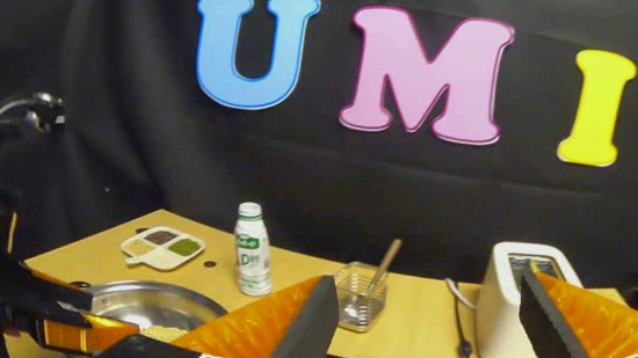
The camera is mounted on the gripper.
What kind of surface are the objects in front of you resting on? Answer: They are resting on a light wooden tabletop.
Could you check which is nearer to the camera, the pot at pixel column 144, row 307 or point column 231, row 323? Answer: point column 231, row 323
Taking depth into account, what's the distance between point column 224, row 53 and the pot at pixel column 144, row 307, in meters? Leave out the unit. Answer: 0.717
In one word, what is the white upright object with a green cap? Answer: Bottle
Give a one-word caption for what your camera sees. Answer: Tabletop
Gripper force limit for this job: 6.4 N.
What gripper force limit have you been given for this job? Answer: 6.4 N
